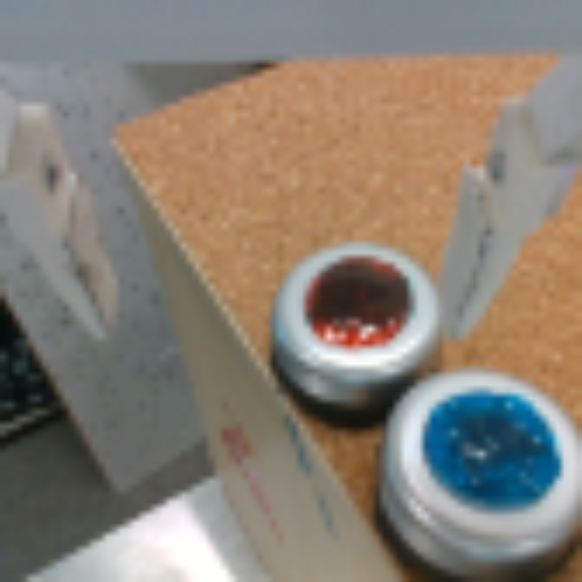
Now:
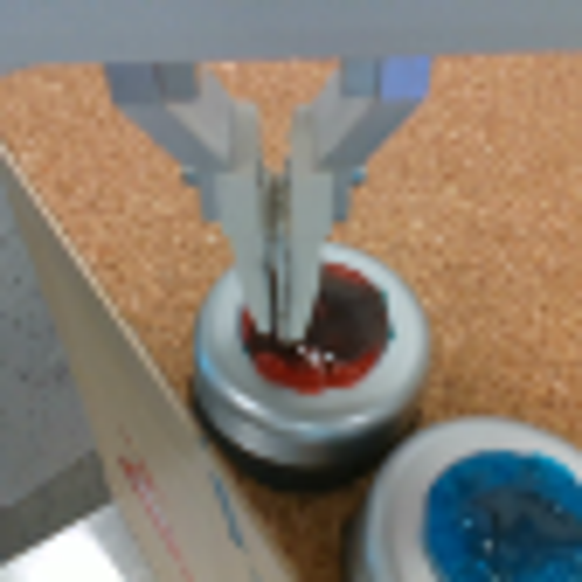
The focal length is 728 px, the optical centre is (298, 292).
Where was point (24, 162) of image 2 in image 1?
[154, 188]
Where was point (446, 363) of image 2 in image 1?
[468, 337]
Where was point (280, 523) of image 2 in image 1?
[335, 447]
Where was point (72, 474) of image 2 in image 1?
[179, 465]
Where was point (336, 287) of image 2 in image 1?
[371, 275]
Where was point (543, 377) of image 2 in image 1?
[546, 349]
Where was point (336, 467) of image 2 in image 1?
[373, 406]
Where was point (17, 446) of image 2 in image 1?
[131, 437]
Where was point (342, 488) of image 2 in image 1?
[381, 425]
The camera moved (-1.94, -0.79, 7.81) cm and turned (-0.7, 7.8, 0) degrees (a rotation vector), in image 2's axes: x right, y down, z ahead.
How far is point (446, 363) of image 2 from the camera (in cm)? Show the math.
Same point in image 1: (468, 337)
Lens distortion: small
Corrected for the turn = (468, 337) rotated by (0.7, -7.8, 0) degrees = (366, 327)
Shift in x = 366 - 446 = -80 px
Pixels from centre = 366 - 298 = 68 px
Depth = (focal length · move right - pixels from centre · move ahead) / shift = (728 · (-1.94) - 68 · 7.81) / (-80) = (-1412.32 - 531.08) / (-80) = -1943.4 / (-80) = 24.3 cm
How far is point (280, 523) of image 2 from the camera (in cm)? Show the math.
Same point in image 1: (335, 447)
Lens distortion: small
Corrected for the turn = (335, 447) rotated by (0.7, -7.8, 0) degrees = (236, 438)
Shift in y = 438 - 523 = -85 px
Pixels from centre = 438 - 292 = 146 px
Depth = (focal length · move down - pixels from centre · move ahead) / shift = (728 · (-0.79) - 146 · 7.81) / (-85) = (-575.12 - 1140.26) / (-85) = -1715.38 / (-85) = 20.2 cm
